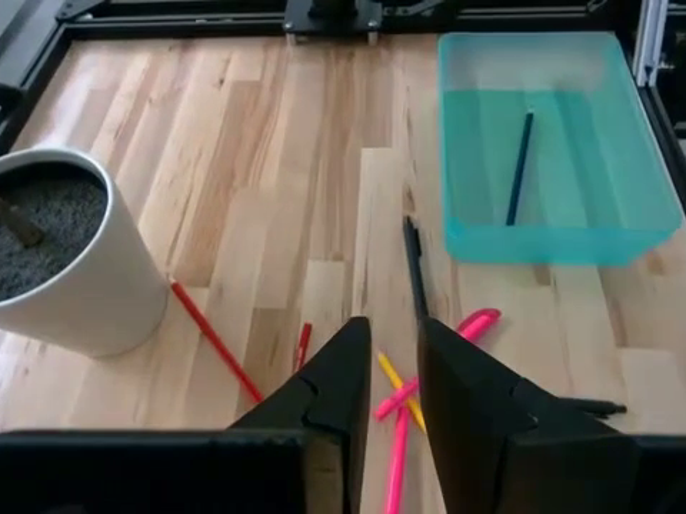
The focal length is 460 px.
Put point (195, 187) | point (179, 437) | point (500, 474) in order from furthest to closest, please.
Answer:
point (195, 187)
point (500, 474)
point (179, 437)

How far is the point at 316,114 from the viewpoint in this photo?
1.765ft

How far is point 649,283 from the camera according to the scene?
396mm

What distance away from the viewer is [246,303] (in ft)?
1.37

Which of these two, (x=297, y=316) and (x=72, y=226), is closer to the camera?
(x=72, y=226)

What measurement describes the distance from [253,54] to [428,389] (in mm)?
601

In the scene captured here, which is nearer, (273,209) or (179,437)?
(179,437)

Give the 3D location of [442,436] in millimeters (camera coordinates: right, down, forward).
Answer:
(18, 33, 84)

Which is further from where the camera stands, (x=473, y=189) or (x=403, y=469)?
(x=473, y=189)

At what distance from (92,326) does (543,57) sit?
0.53m

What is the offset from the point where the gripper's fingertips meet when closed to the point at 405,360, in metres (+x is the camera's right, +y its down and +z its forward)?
(0.038, 0.066, 0.271)

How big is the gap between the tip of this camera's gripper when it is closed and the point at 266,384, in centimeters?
29.3

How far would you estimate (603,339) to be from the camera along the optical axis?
0.37m

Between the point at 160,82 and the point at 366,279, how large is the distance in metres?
0.39

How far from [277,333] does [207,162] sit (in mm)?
222

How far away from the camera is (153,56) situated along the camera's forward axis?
0.62 meters

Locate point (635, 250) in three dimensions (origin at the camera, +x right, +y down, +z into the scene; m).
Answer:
(0.246, -0.005, 0.377)

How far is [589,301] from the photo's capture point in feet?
1.29

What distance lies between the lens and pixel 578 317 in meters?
0.39

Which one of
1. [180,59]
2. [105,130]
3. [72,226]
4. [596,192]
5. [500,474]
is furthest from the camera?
[180,59]

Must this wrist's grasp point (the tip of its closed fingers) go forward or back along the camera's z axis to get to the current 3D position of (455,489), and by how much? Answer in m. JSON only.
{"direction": "back", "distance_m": 0.030}

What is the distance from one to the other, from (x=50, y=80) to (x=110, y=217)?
427 mm

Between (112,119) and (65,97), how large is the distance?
0.277ft

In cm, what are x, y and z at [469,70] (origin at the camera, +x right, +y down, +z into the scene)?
(14.8, -21.8, 53.6)

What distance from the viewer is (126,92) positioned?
58.4 centimetres

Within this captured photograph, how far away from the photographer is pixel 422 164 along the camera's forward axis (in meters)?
0.49

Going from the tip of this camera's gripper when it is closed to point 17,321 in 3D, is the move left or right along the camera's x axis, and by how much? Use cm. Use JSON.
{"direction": "left", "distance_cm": 21.9}
